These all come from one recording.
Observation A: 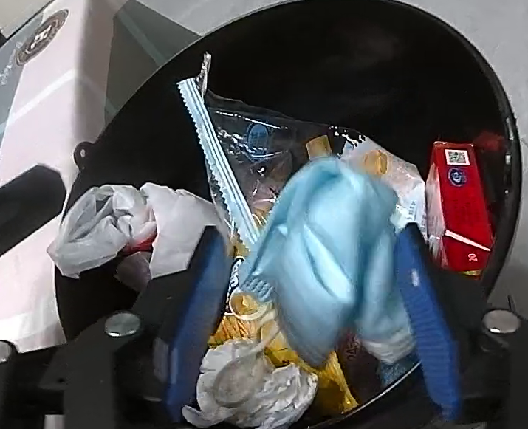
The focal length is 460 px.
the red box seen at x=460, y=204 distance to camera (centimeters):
20
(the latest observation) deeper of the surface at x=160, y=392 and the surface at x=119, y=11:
surface at x=119, y=11
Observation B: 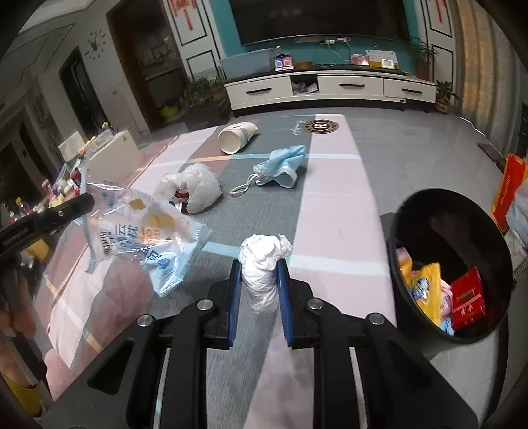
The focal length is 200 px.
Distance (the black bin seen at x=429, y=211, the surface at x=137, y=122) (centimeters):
324
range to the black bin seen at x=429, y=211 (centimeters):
23
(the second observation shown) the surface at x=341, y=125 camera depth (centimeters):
41
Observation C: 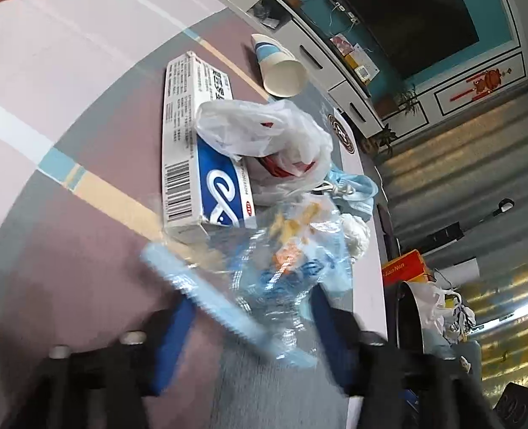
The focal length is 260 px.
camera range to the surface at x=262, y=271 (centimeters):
12
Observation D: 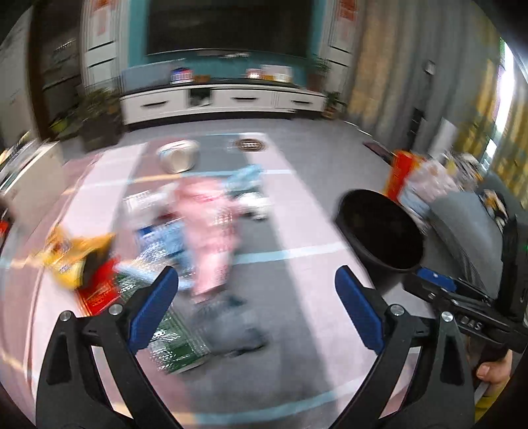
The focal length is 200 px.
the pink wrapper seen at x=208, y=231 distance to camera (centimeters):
20
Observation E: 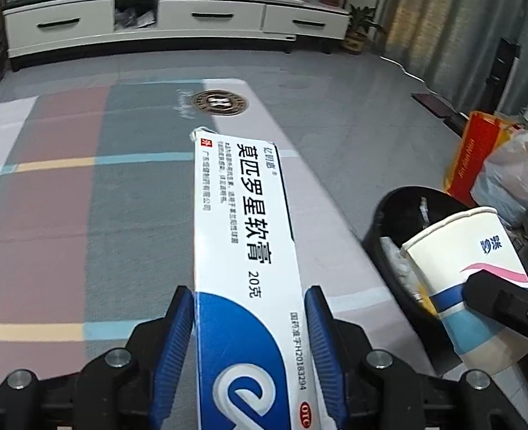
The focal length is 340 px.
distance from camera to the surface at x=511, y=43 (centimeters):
120
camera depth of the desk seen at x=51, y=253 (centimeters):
26
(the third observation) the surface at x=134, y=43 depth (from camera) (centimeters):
15
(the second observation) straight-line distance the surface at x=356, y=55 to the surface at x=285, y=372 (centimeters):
222
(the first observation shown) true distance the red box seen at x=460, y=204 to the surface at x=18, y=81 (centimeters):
42
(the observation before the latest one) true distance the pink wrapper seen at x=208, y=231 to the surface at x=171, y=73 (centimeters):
184
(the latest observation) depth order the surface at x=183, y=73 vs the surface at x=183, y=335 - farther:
surface at x=183, y=73
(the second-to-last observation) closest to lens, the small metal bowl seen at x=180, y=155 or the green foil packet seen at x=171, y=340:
green foil packet
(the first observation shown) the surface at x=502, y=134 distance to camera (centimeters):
14
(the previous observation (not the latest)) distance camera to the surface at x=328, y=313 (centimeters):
22
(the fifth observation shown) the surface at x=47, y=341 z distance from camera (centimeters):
20
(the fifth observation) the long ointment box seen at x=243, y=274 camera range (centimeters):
12
